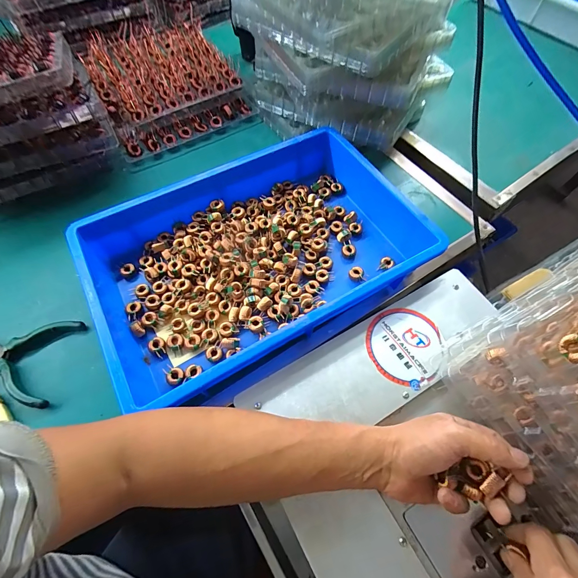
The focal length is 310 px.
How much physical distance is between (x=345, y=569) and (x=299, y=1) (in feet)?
2.330

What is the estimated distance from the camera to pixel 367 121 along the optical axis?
57.6 cm

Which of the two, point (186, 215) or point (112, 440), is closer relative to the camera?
point (112, 440)

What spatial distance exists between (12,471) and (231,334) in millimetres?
244

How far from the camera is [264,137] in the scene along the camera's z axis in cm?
62.9

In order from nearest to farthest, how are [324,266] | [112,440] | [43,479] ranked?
1. [43,479]
2. [112,440]
3. [324,266]

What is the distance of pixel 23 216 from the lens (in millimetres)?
514

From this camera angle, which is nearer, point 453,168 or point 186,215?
point 186,215

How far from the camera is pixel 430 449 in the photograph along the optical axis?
0.883ft

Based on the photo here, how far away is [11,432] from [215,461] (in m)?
0.154

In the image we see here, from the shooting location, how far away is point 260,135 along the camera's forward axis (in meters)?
0.632

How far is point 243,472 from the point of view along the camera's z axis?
0.899 feet

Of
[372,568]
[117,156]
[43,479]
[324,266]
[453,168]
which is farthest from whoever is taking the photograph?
[453,168]

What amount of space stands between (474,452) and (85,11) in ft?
3.359

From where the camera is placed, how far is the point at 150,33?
0.659 metres

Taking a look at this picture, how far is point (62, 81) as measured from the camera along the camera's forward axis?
41.6cm

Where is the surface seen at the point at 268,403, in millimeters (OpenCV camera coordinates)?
(-23, 130, 351)

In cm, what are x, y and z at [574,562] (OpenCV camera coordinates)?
(23.0, 22.0, 25.0)

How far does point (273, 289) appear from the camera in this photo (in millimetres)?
441

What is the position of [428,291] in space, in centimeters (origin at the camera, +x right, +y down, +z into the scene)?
(18.7, 0.3, 41.8)

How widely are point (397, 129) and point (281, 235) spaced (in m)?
0.296

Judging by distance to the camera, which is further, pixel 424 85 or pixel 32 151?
pixel 424 85

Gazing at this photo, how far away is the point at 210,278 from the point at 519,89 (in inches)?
31.33
